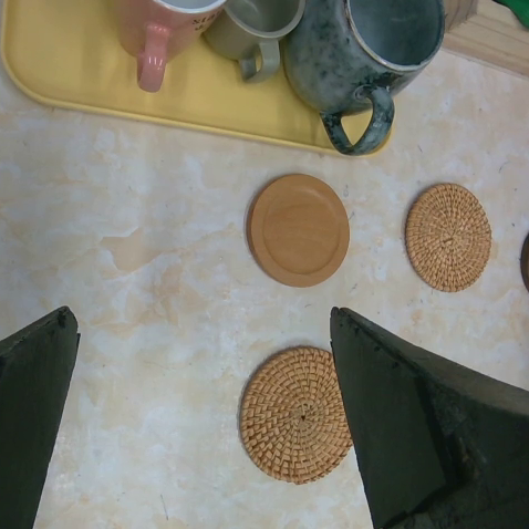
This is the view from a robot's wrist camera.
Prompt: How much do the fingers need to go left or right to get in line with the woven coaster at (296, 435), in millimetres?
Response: right: 73 mm

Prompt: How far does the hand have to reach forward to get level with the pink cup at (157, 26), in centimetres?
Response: about 17.6 cm

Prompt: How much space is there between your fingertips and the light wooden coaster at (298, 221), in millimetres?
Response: about 215 mm

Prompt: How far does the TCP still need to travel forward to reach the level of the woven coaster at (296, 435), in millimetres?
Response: about 35 mm

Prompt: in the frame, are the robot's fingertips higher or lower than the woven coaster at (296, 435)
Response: higher

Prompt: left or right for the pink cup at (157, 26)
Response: left

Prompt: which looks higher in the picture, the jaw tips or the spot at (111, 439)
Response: the jaw tips

